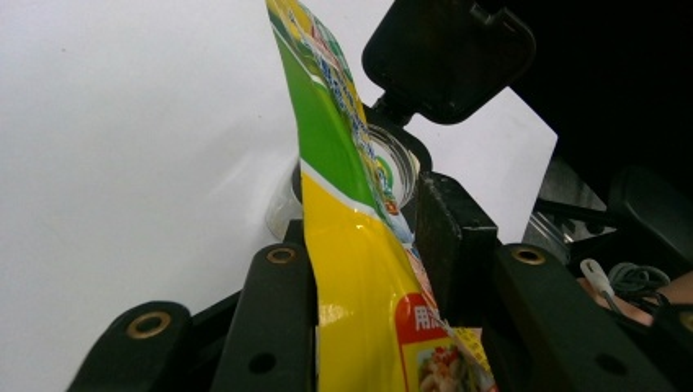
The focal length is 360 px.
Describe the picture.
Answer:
A black gripper holds a yellow and green food packet over a white table, with a clear container with a black lid behind it.
Which is closer: the surface at (x=195, y=229), the bag seen at (x=344, y=245)?
Answer:
the bag seen at (x=344, y=245)
how far away is the bag seen at (x=344, y=245) from the surface at (x=223, y=124)
Use inches.
Answer:
8.3 inches
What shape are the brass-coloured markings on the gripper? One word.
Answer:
Rings
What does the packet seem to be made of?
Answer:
Shiny, flexible plastic
